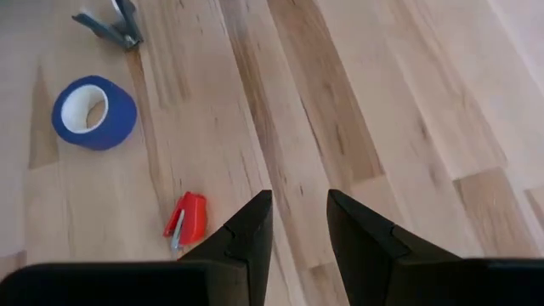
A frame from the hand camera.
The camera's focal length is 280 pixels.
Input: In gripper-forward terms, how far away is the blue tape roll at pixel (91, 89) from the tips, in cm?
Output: about 14.8 centimetres
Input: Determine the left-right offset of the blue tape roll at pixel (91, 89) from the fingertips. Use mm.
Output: 174 millimetres to the left
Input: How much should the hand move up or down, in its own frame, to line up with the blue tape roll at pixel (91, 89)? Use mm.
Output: 24 millimetres up
